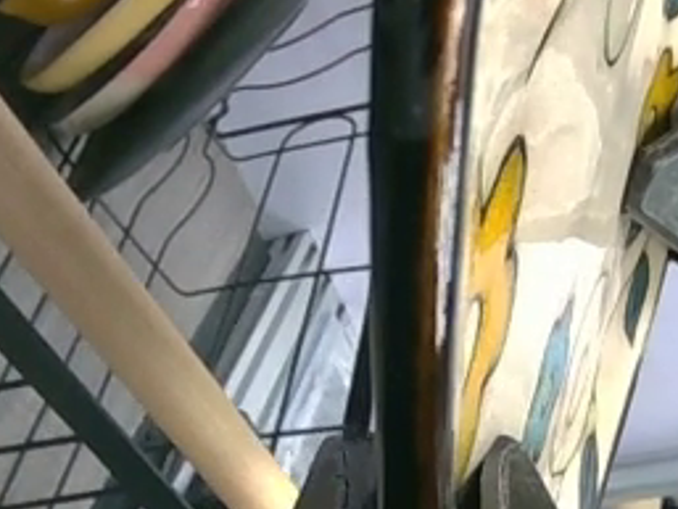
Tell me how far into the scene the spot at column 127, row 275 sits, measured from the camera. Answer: Relative to the camera, the spot at column 127, row 275 sits at a depth of 0.251 meters.
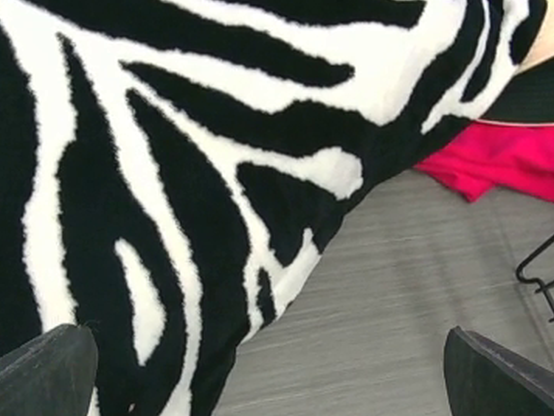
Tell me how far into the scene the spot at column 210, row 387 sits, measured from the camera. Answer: Relative to the camera, the spot at column 210, row 387 sits at a depth of 0.355 meters.
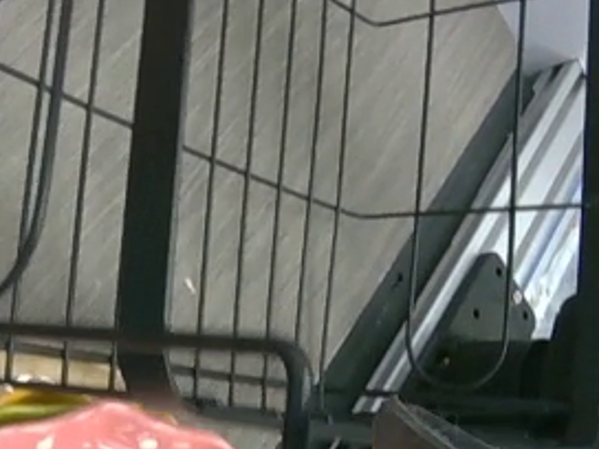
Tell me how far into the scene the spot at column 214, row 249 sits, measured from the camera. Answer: Relative to the camera, the spot at column 214, row 249 sits at a depth of 0.434 meters.
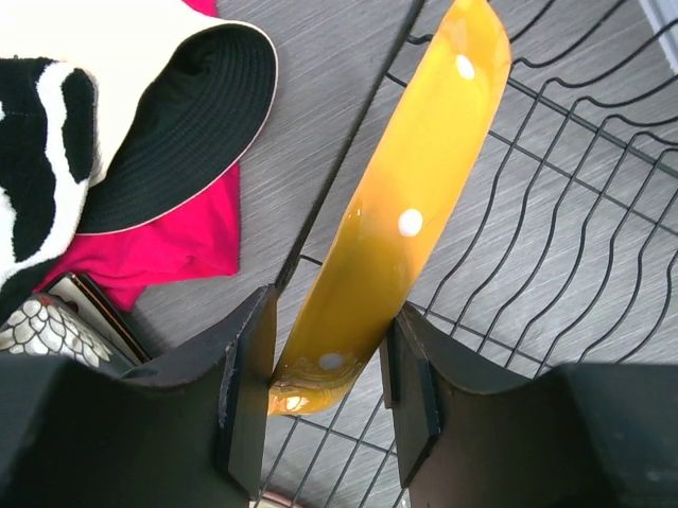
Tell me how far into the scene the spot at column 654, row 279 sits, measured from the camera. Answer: Relative to the camera, the spot at column 654, row 279 sits at a depth of 0.336 meters.
